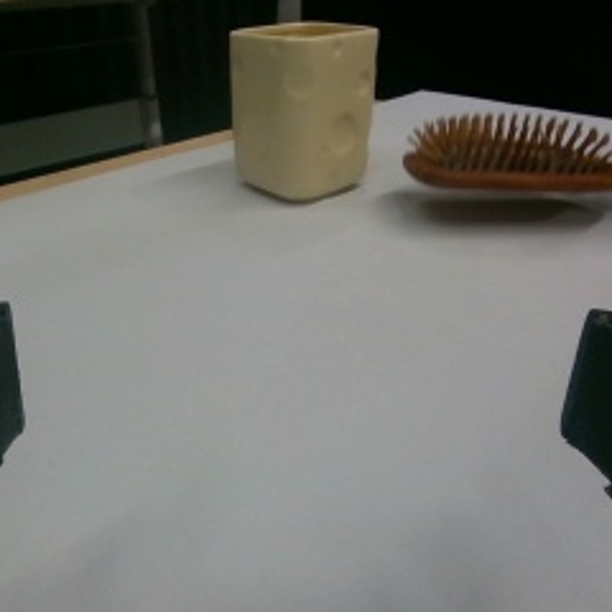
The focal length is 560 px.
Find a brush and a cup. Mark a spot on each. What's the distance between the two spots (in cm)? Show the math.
Brush: pixel (478, 151), depth ≈ 37.3 cm
Cup: pixel (304, 59), depth ≈ 34.8 cm
Difference across the image ≈ 13.1 cm
Depth difference = 37.3 - 34.8 = 2.5 cm
Straight-line distance = sqrt(difference across the image^2 + depth difference^2) = sqrt(13.1^2 + 2.5^2) = 13.3 cm
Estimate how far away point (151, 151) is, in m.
0.602
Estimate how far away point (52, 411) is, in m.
0.226
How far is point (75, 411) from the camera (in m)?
0.225
